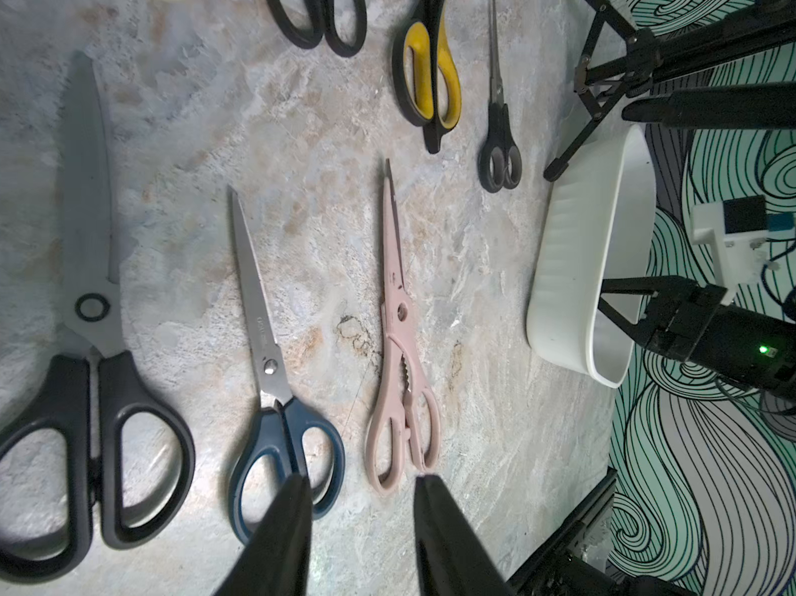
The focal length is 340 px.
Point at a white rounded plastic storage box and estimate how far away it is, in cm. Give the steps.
Position in the image: (598, 232)
Edge pixels: (573, 369), (613, 135)
Size in pixels = sqrt((613 - 573)**2 + (369 - 135)**2) = 237 px
Real size ~ 21.7 cm
Distance = focal length * real size / size in pixels = 340 * 21.7 / 237 = 31.1 cm
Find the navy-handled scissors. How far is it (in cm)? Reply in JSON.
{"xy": [284, 417], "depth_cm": 17.5}
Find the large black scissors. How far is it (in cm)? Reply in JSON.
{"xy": [314, 36], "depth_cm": 16.8}
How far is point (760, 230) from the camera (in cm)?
29.4
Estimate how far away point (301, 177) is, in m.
0.177
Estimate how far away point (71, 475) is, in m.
0.119
